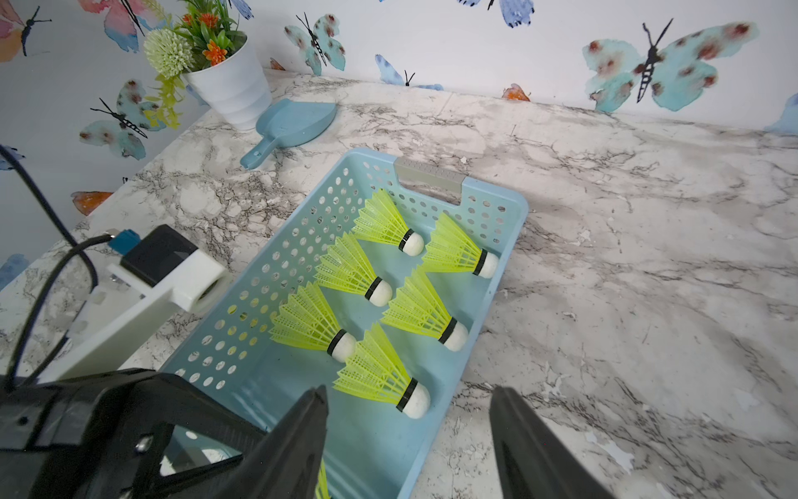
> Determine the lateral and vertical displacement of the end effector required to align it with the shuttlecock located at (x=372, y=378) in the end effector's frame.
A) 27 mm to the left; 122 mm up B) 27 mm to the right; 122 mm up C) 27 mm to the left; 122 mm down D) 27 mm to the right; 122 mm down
C)
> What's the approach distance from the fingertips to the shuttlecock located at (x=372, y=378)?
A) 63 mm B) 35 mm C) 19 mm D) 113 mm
D)
